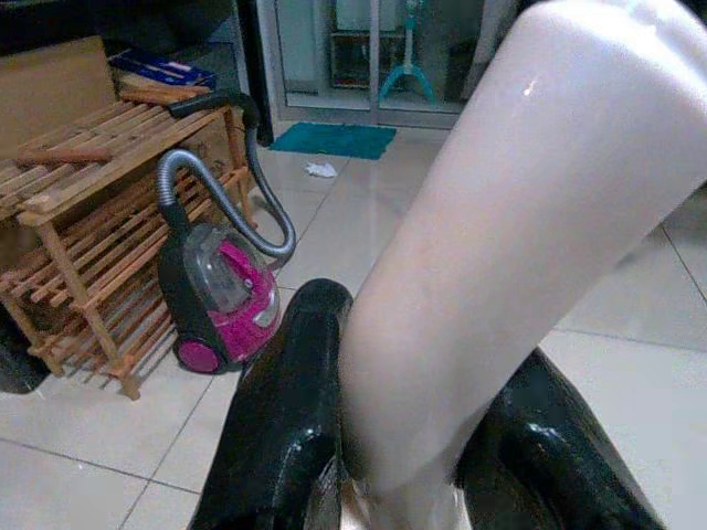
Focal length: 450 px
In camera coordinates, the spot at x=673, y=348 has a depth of 932 millimeters.
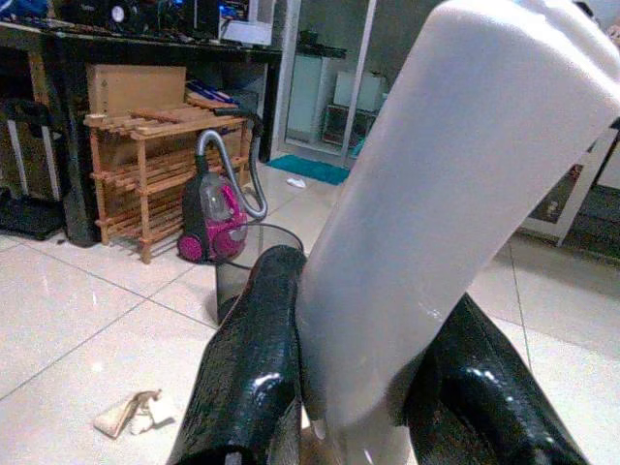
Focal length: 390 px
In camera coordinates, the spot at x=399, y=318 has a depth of 60 millimeters.
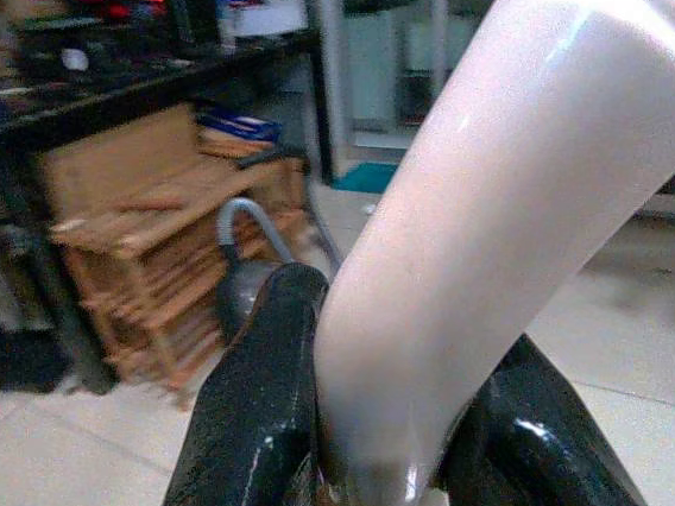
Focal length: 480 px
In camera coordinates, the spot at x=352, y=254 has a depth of 66 millimeters.
